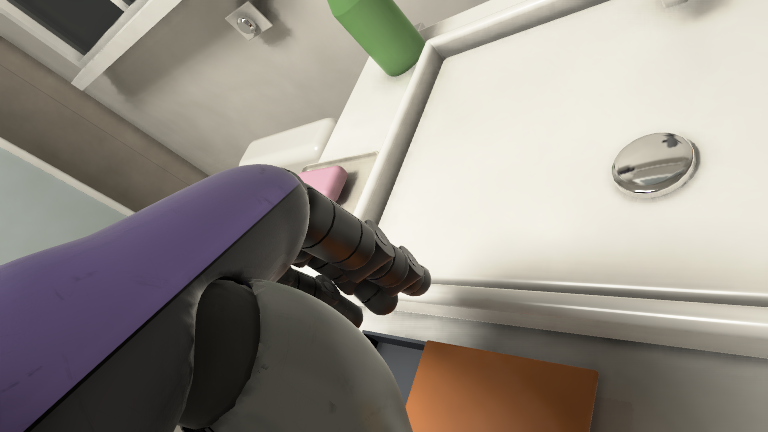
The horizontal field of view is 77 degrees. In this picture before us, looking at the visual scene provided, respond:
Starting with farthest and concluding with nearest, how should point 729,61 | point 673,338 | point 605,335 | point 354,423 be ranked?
point 729,61 → point 605,335 → point 673,338 → point 354,423

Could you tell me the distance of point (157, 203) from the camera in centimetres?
14.5

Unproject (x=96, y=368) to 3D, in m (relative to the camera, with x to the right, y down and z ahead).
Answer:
(-0.053, 0.028, 0.089)

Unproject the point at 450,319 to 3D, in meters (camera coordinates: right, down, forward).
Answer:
(0.061, 0.095, 0.441)

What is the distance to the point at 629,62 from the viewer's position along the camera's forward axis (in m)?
0.43

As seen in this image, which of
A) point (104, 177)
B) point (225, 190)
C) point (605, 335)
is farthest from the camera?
point (104, 177)

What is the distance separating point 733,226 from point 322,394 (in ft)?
0.98

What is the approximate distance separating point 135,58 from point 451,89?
147.1 centimetres

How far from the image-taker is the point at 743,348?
10.72 inches

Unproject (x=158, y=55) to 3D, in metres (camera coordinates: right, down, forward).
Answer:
(-0.745, -0.530, 1.590)

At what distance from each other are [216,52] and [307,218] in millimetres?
1436

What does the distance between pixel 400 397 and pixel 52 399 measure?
0.10 metres

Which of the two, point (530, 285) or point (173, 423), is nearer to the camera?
point (173, 423)

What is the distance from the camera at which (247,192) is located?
169 mm

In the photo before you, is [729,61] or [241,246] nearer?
[241,246]

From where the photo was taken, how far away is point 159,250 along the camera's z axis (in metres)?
0.12

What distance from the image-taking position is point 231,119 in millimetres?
1808

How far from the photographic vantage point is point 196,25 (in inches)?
54.17

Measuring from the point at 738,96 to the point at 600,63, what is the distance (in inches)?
5.18

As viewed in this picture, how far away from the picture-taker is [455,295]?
393 mm

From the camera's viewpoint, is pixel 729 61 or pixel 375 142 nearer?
pixel 729 61

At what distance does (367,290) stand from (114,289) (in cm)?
24.8

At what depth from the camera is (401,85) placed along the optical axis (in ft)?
2.42
